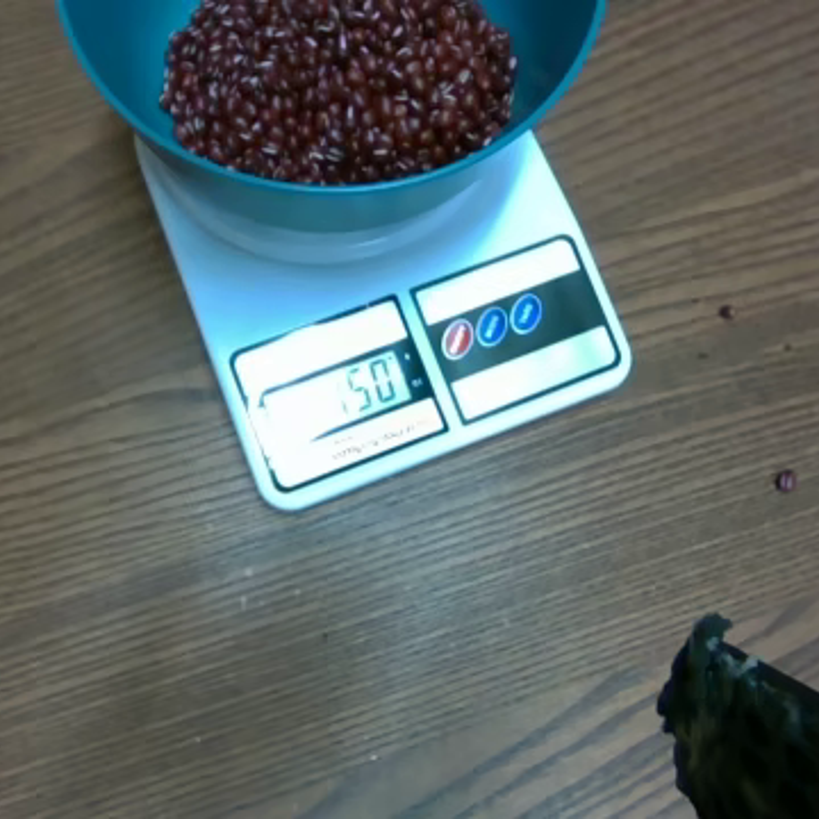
**Question:** How distant is the scale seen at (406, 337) from the gripper fingertips? A rough figure will do.
**Answer:** 20 cm

